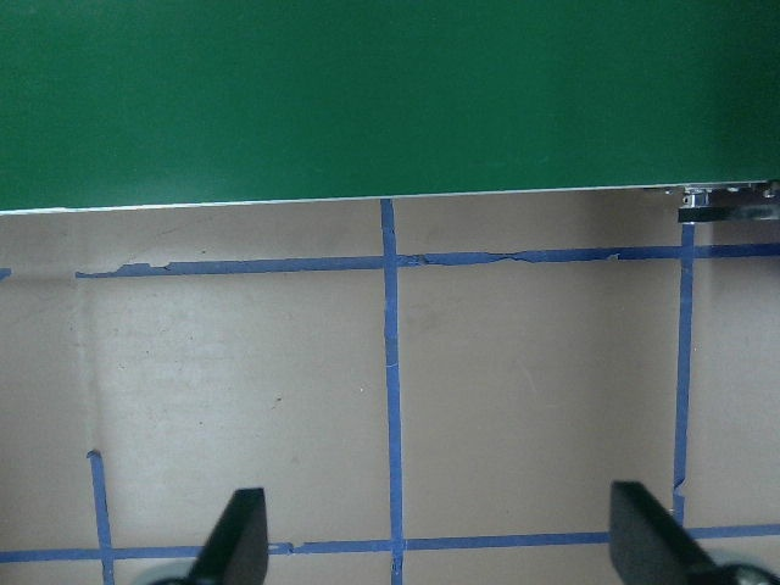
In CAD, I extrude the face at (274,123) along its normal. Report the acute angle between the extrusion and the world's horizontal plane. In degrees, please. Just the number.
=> 89
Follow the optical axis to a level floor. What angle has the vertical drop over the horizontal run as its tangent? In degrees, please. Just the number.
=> 83
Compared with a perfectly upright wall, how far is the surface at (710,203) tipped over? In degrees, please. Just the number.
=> 74
